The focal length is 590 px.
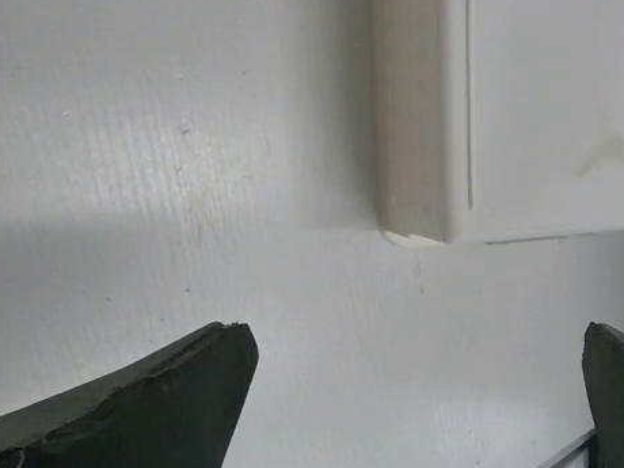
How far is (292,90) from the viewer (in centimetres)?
31.4

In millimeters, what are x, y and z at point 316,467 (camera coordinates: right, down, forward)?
(3, 138, 345)

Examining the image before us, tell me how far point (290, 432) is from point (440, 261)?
0.457ft

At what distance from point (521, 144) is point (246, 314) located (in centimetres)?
16.6

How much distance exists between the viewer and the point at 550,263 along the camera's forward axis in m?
0.432

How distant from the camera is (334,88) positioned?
0.326m

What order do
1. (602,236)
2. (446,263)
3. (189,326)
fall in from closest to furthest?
(189,326) < (446,263) < (602,236)

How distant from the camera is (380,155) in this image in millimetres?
343

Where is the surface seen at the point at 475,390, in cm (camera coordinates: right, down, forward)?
(11.6, 11.2, 40.5)

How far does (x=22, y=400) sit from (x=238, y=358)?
0.533 ft

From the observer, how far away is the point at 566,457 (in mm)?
474

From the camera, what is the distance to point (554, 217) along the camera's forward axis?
0.303 metres

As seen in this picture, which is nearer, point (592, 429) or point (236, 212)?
point (236, 212)

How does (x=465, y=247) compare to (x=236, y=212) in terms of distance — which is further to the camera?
(x=465, y=247)

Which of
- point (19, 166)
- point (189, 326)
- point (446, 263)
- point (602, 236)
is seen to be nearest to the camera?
point (19, 166)

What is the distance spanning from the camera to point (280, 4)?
1.007 ft

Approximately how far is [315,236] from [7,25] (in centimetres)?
16.2

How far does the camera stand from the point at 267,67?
30.7cm

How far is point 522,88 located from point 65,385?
0.255m

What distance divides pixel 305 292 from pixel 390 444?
0.122 metres

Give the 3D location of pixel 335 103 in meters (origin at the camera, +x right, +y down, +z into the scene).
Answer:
(0.014, -0.069, 0.327)

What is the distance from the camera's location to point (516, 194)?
0.295 metres

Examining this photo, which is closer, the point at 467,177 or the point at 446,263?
the point at 467,177
